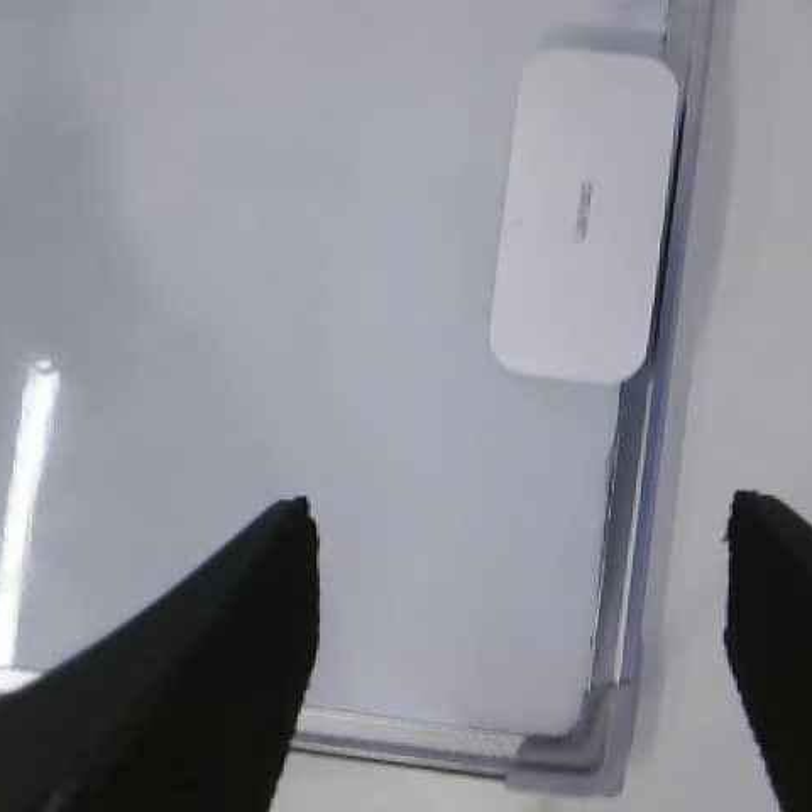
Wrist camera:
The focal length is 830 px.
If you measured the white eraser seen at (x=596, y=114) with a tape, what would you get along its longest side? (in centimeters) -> Approx. 12.6 cm
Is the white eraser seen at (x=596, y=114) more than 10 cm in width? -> No
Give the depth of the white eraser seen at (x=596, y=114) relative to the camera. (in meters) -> Approx. 0.320 m
